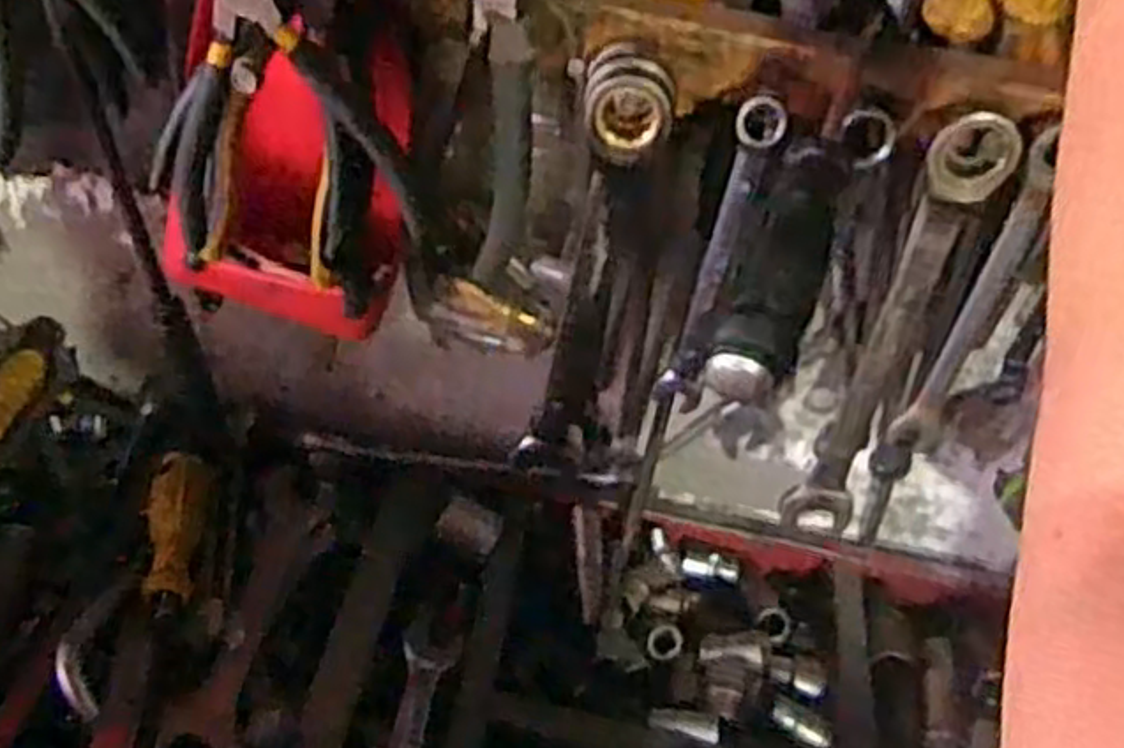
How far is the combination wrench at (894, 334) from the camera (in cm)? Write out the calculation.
Opposite edges: (994, 111), (797, 528)
Real size across the line of sight ~ 21.7 cm
Apparent size = sqrt((994 - 797)**2 + (528 - 111)**2) = 461 px
Focal length ~ 1120 px
Distance from the camera = focal length * real size / apparent size = 1120 * 21.7 / 461 = 52.7 cm
